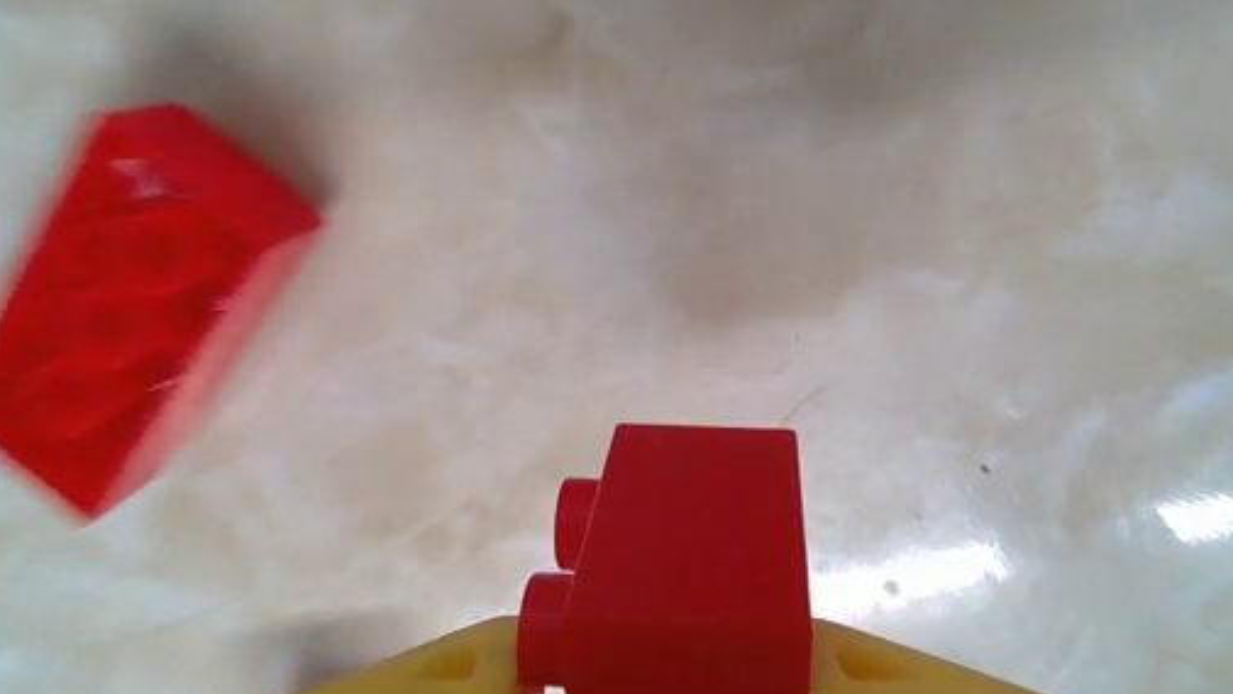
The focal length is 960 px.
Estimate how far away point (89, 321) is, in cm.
15.0
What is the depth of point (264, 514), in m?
0.182
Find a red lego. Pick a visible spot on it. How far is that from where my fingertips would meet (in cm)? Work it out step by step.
Where the fingertips would meet: pixel (658, 666), depth ≈ 9.3 cm
Red lego: pixel (172, 238), depth ≈ 14.2 cm
Ahead = object depth - fingertip depth = 14.2 - 9.3 = 4.9 cm
Right of the fingertips ≈ -7.2 cm
Down from the fingertips ≈ -4.5 cm
Straight-line distance = √(ahead² + right² + down²) = √(4.9² + (-7.2)² + (-4.5)²) = 9.8 cm
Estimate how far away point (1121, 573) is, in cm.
15.9
